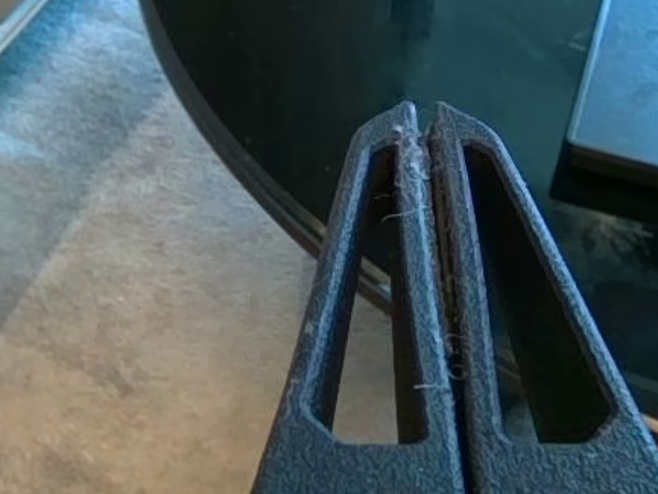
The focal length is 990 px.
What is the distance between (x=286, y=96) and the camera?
52.6cm

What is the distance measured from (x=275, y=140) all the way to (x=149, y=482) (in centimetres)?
45.6

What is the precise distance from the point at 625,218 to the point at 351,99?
15.4 centimetres

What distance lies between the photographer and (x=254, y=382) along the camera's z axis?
92.5cm

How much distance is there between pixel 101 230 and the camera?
103.7 cm

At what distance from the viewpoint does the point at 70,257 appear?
3.335ft

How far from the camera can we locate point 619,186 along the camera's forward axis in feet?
1.64

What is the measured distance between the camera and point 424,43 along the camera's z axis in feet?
1.84

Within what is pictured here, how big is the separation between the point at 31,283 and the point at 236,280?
0.669 ft

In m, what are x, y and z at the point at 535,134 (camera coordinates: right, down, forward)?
(0.108, -0.059, 0.518)

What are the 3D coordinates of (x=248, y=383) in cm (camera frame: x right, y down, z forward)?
(-7.5, 12.6, 92.5)

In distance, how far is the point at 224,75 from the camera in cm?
53.4

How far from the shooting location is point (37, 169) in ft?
3.59

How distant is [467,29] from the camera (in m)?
0.57

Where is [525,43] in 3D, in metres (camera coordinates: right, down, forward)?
(0.113, -0.118, 0.567)
